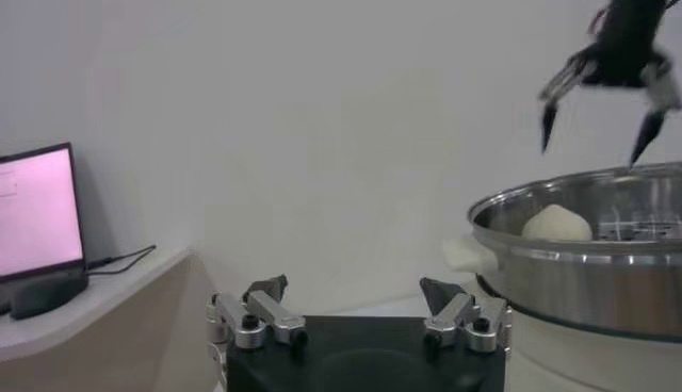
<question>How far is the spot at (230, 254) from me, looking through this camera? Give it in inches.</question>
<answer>27.4in</answer>
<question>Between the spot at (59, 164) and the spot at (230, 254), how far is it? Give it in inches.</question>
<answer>14.1in</answer>
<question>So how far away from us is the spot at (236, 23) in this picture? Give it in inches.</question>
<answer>24.8in</answer>
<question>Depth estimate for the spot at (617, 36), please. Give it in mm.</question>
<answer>344mm</answer>
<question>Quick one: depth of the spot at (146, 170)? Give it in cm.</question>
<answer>67.5cm</answer>
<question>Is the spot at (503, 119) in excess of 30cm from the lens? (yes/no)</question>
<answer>Yes</answer>
